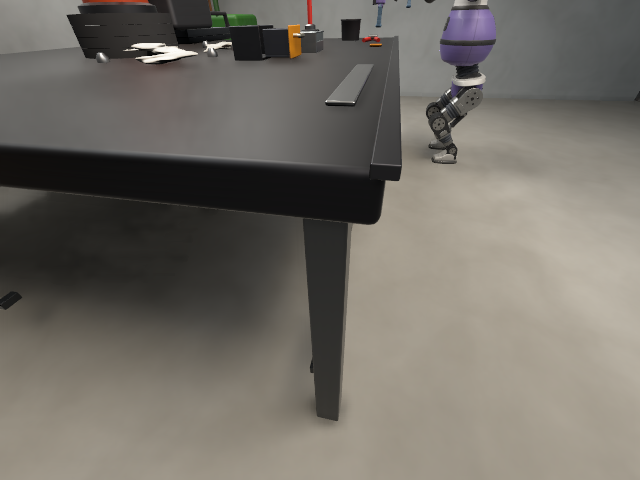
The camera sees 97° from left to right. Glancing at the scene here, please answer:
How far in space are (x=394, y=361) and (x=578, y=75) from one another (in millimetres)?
5076

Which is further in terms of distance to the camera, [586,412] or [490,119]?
[490,119]

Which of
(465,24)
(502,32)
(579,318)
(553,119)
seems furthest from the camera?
(502,32)

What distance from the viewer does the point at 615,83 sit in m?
3.81

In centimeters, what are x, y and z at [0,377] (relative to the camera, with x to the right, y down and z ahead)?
(-114.6, 49.3, 100.9)

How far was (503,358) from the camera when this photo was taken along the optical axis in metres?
1.02

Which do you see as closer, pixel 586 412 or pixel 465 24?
pixel 586 412

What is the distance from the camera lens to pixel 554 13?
3.53m

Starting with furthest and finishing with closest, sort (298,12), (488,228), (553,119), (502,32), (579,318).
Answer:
(298,12) > (502,32) > (553,119) > (488,228) > (579,318)

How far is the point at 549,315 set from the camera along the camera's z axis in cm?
116.6

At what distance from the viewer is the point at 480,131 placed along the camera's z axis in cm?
301.6

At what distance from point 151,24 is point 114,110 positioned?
1.27m

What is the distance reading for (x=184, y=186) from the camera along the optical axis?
38.7 centimetres

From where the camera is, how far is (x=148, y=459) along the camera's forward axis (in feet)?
2.66

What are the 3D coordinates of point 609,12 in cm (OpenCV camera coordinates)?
(352.5, -277.0, 342.4)

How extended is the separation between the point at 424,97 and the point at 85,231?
454.2 centimetres

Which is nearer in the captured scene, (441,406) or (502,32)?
(441,406)

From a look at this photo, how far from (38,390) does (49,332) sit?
0.880ft

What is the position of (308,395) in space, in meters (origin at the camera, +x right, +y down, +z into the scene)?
(-0.038, 0.519, 0.938)

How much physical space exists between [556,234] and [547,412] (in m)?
1.10

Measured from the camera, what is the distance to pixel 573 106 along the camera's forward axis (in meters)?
3.73

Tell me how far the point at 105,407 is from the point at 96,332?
1.155ft

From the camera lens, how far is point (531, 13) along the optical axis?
3.57 metres
